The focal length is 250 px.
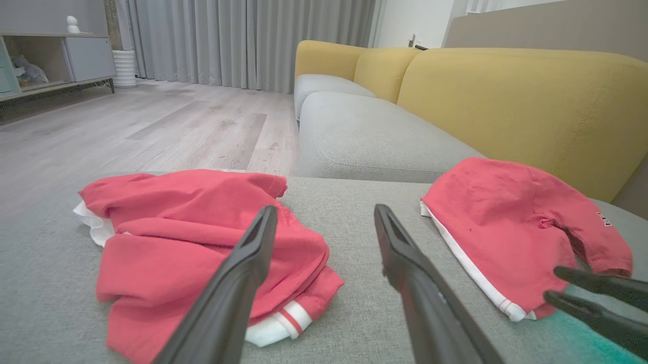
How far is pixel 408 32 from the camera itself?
2104 mm

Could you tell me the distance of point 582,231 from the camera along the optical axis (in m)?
0.266

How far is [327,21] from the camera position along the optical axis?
10.036 feet

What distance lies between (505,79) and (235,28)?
319.8 centimetres

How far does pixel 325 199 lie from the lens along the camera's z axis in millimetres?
338

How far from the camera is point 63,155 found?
3.637ft

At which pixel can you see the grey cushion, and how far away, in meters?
(354, 223), 0.290 meters

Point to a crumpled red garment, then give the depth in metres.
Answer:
[177, 237], 0.186 metres

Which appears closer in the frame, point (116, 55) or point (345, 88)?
point (345, 88)

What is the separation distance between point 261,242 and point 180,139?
1631 mm

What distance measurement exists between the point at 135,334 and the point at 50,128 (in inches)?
77.14

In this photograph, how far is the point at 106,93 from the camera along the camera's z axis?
220.0 cm

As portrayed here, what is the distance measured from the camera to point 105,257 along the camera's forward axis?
17.9cm

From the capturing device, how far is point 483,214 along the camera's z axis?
30.9 cm

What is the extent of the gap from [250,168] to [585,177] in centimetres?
122.3

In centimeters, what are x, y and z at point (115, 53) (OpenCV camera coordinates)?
(-198.8, -133.9, 225.3)

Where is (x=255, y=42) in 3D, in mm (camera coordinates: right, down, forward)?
(-867, -1897, 3063)

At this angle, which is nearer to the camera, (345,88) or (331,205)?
(331,205)

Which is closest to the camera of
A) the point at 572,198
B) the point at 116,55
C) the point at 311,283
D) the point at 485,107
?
the point at 311,283
